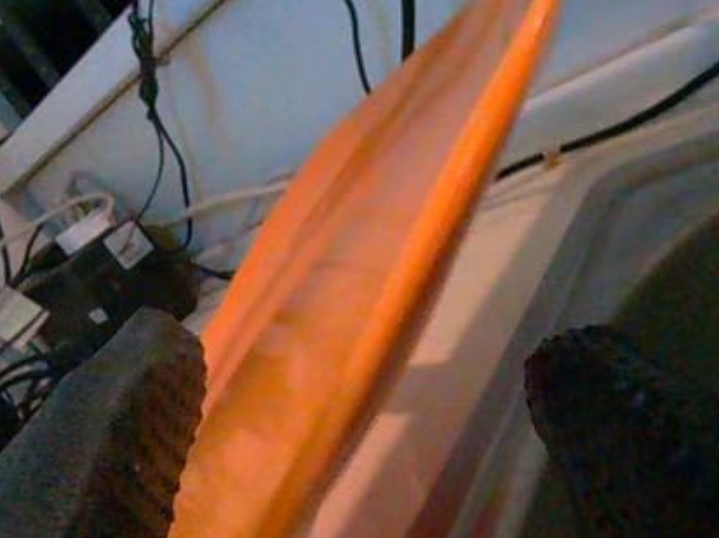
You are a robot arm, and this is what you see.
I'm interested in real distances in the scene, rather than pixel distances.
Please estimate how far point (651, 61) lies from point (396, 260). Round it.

Around 14in

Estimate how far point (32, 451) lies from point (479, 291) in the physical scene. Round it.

Around 12in

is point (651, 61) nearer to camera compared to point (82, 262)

Yep

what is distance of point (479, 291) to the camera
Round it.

Around 14in

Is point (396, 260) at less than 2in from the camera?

Nope

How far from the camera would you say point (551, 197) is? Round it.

Around 16in

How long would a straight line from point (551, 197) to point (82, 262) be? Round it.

Around 16in

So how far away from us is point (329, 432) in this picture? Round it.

Around 3in

